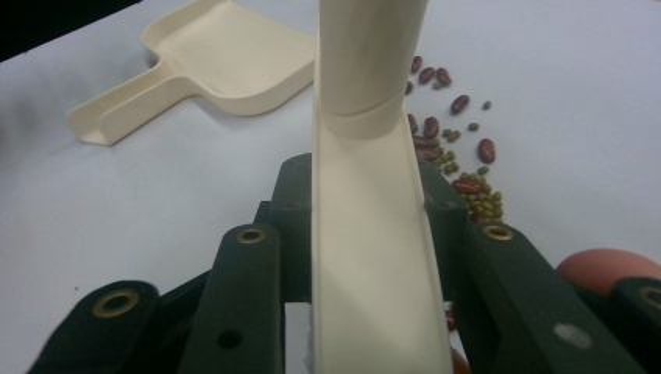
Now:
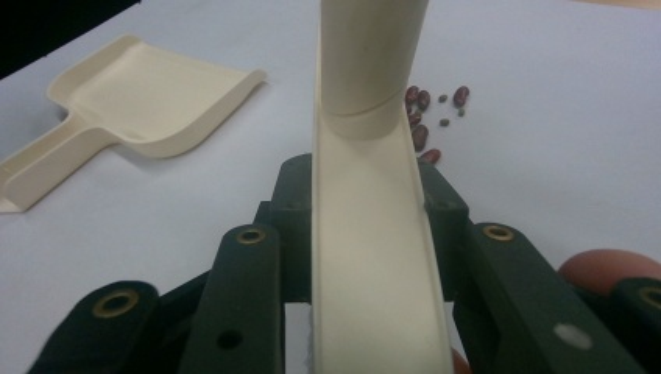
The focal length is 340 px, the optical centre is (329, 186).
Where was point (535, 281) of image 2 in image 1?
on the gripper
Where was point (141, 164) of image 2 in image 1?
[219, 118]
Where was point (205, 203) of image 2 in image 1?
[277, 166]
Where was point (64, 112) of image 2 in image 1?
[155, 59]
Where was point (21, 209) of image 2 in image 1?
[108, 143]
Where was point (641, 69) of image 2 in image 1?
out of view
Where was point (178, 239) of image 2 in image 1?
[248, 196]
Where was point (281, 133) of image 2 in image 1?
hidden
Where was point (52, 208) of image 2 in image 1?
[135, 146]
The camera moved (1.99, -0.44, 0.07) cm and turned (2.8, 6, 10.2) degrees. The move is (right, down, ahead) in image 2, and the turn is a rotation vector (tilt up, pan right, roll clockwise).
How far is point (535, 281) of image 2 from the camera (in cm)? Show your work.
Match in image 1: it moves with the camera, so can't triangulate
Estimated depth ≈ 5.9 cm
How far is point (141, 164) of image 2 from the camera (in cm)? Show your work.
Match in image 1: (219, 118)
Lens distortion: small
With the camera's turn undone = (219, 118) rotated by (-2.8, -6, -10.2) degrees = (170, 157)
Disparity in x = 170 − 141 = 29 px
Pixels from centre = 170 − 329 = -159 px
Depth = (focal length × move right − pixels from centre × move ahead) ÷ disparity = (340 × 1.99 − (-159) × 0.07) ÷ 29 = (676.6 − (-11.13)) ÷ 29 = 687.73 ÷ 29 = 23.7 cm
